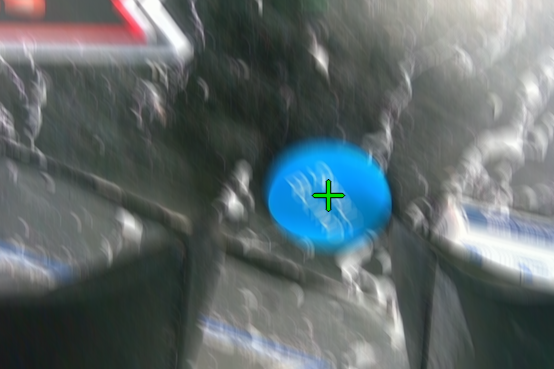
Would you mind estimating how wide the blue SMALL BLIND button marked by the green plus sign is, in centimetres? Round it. 5 cm.
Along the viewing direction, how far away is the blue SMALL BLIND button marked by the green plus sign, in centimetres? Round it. 14 cm.
